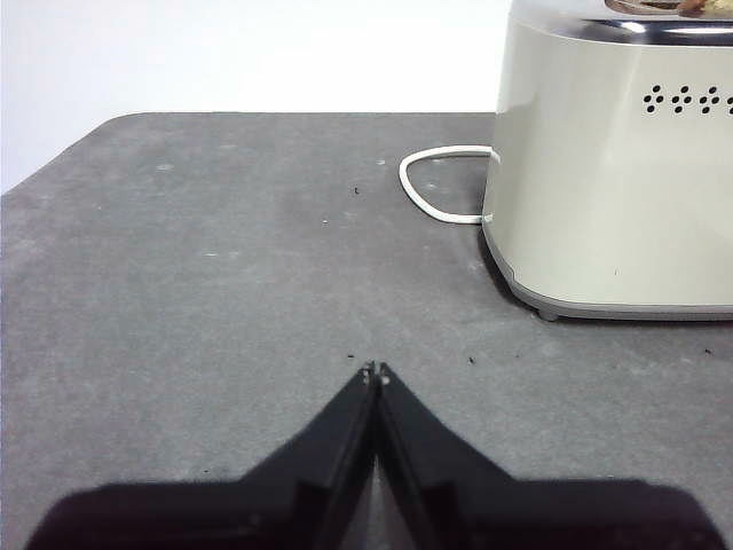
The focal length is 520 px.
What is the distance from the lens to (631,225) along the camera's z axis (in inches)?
11.43

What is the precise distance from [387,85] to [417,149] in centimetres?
17.8

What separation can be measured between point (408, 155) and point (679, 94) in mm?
382

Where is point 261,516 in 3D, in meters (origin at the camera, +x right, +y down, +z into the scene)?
(-0.012, 0.024, 0.053)

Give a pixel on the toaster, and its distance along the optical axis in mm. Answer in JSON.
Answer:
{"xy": [619, 172], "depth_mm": 275}

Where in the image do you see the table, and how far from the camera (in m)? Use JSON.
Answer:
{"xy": [206, 265], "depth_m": 0.404}

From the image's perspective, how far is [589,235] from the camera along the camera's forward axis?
29.8cm

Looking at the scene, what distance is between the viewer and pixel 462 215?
18.37 inches

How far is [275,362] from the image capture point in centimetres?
31.2

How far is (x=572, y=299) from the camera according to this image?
324 mm

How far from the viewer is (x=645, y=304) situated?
1.056 feet

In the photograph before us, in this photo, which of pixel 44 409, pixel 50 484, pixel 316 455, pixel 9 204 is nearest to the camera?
pixel 316 455

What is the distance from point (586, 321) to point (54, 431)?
0.319 m

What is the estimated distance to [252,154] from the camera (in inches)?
24.16

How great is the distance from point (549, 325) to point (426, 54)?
1.705 ft

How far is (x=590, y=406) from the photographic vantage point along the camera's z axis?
0.285m

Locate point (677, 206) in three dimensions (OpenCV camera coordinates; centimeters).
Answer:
(16.3, -3.7, 28.2)

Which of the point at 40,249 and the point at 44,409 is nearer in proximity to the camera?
the point at 44,409

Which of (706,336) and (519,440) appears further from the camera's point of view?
(706,336)
